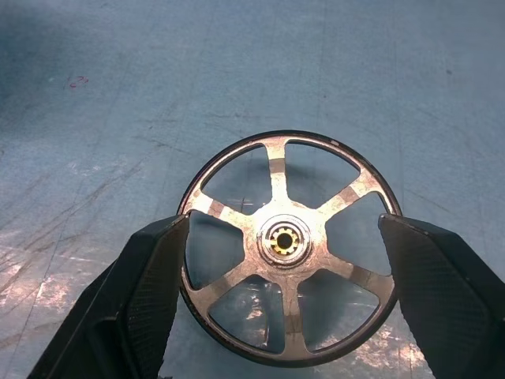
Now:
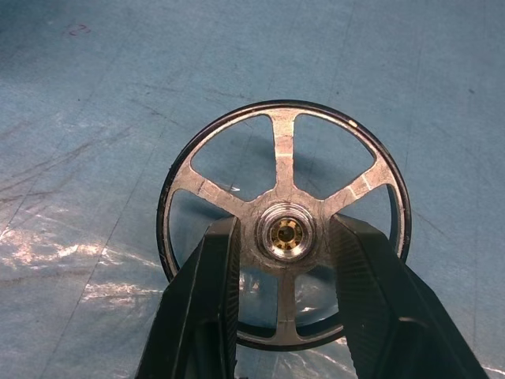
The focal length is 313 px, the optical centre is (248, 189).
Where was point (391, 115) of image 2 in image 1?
[379, 108]
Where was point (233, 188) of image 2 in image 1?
[245, 202]
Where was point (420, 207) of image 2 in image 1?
[421, 189]
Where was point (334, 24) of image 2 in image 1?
[310, 34]
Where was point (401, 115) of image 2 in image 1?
[387, 106]
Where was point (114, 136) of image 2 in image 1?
[127, 173]
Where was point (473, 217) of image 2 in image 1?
[473, 190]
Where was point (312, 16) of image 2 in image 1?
[289, 29]
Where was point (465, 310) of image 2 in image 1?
hidden
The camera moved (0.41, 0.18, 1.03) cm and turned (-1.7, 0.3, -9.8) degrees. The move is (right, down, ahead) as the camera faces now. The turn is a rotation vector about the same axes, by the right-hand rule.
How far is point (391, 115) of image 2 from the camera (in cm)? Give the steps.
In image 1: (379, 108)
Lens distortion: small
Corrected for the turn = (379, 108) rotated by (1.7, -0.3, 9.8) degrees = (391, 122)
Disparity in y = 122 - 115 = 7 px, too small to triangulate
Estimated depth: about 18.3 cm
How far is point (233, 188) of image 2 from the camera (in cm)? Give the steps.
In image 1: (245, 202)
Lens distortion: small
Corrected for the turn = (245, 202) rotated by (1.7, -0.3, 9.8) degrees = (242, 192)
Disparity in x = 242 - 233 = 9 px, too small to triangulate
Estimated depth: about 14.9 cm
